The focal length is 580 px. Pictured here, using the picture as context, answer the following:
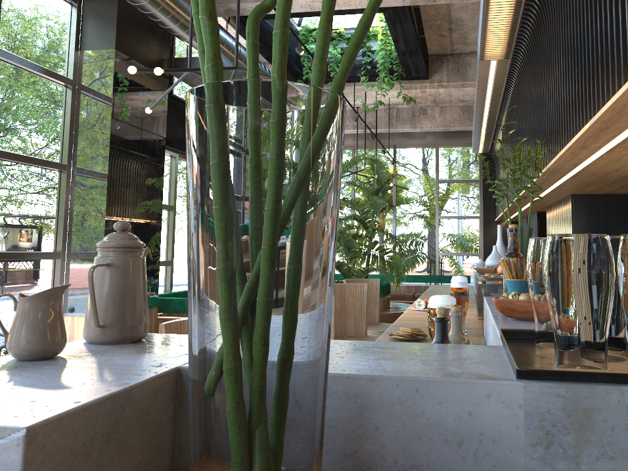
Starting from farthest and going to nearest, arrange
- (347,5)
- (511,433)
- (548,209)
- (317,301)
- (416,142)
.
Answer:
(416,142), (548,209), (347,5), (511,433), (317,301)

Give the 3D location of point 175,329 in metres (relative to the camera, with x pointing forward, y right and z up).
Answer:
(2.21, -0.50, -0.34)

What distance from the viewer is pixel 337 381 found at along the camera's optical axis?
0.88m

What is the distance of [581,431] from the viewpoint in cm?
79

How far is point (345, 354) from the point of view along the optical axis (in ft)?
3.39

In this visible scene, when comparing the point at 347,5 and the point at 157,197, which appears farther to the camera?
the point at 157,197

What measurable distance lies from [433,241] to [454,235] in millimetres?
471

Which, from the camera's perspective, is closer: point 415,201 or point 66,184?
point 66,184

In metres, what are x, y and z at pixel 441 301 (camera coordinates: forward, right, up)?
(2.07, 0.46, -0.24)

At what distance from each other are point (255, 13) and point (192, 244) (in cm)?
38

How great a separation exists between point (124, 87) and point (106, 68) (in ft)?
0.81

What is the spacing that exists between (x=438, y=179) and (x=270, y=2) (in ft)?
40.6

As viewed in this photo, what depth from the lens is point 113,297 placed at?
1.15 metres

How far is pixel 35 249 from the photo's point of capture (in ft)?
17.7

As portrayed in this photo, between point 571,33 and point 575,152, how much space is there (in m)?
0.76

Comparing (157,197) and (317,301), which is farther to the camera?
(157,197)

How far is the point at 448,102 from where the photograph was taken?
11.8 metres

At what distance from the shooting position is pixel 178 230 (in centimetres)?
791

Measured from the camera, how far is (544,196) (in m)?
6.57

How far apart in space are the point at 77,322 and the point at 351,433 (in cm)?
529

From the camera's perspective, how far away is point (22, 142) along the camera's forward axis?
5.19 meters

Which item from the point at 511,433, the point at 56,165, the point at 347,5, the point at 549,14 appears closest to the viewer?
the point at 511,433

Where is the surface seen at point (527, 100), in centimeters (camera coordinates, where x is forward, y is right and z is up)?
(604, 230, 145)
